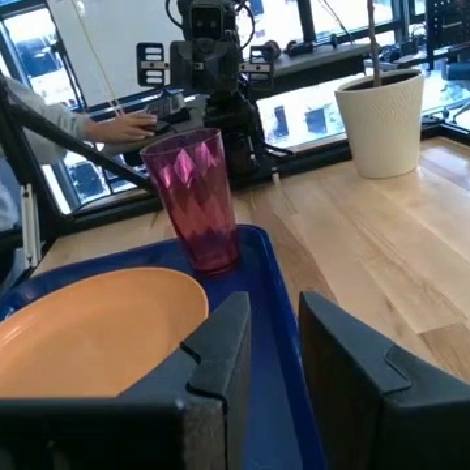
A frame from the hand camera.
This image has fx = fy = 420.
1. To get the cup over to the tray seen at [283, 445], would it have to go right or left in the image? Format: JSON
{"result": "right"}
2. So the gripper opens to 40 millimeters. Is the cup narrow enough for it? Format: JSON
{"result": false}
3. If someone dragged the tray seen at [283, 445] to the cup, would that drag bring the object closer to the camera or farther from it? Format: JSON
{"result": "farther"}
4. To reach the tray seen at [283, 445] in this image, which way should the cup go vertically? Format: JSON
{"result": "down"}
